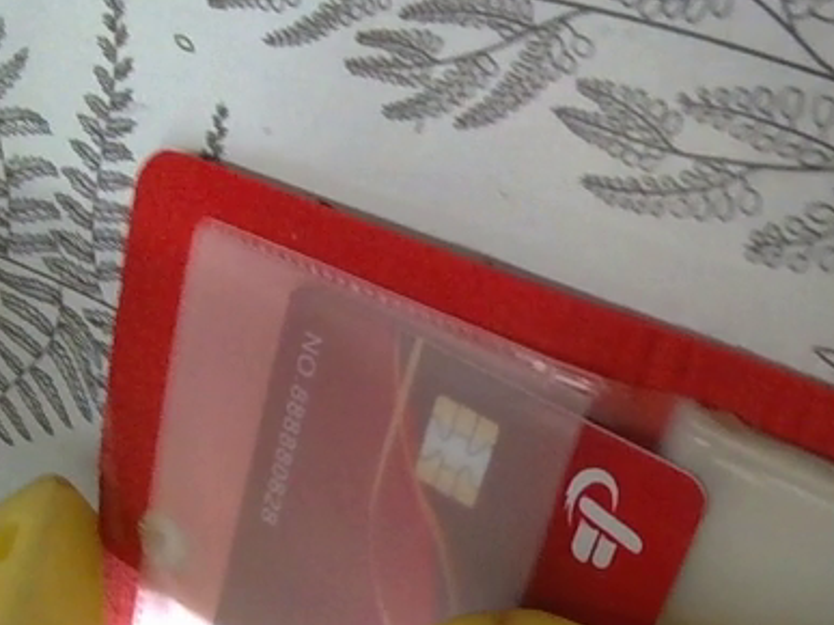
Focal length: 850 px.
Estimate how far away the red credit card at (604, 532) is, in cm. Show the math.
Physical size ~ 1.4 cm
Endpoints: (554, 513), (681, 562)
Apparent size = sqrt((681 - 554)**2 + (562 - 513)**2) = 136 px
Distance from the camera = focal length * physical size / apparent size = 850 * 1.4 / 136 = 8.8 cm
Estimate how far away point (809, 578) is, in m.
0.081
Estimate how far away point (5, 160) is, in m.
0.126
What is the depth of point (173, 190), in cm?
11.1
